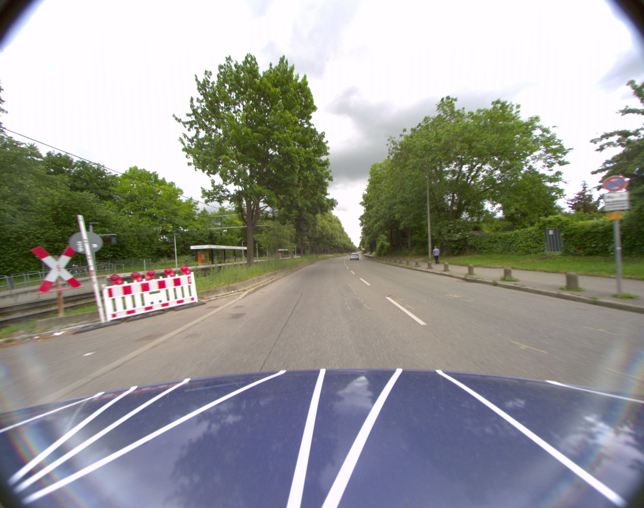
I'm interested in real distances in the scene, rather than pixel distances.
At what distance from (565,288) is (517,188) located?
63.6ft

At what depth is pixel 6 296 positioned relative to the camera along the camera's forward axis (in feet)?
39.1

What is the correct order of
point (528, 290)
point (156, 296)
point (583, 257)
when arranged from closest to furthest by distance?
1. point (156, 296)
2. point (528, 290)
3. point (583, 257)

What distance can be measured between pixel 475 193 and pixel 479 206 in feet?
19.9

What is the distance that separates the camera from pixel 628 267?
438 inches

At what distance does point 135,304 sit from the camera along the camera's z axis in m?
7.30

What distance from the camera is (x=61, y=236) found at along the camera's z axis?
60.4 feet

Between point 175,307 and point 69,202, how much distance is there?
21.0 metres

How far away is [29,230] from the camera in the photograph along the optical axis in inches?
671

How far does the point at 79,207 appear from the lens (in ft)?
64.4

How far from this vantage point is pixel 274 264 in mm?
16455

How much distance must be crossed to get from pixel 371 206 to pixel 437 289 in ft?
109

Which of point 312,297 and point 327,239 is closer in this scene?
point 312,297

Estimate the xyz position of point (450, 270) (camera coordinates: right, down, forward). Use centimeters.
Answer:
(874, 100, 1549)

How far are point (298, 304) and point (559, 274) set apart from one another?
12491 millimetres

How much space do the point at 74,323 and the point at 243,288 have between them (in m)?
4.83

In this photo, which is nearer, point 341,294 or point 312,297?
point 312,297

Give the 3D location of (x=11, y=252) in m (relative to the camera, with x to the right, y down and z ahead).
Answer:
(-22.51, -0.30, 16.30)

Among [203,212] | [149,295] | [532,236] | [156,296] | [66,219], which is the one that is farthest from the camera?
[203,212]

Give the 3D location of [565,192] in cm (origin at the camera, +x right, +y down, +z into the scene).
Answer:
(2116, -564, 1977)

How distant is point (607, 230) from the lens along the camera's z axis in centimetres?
1296

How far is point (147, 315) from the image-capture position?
656 centimetres

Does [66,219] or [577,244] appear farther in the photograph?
[66,219]
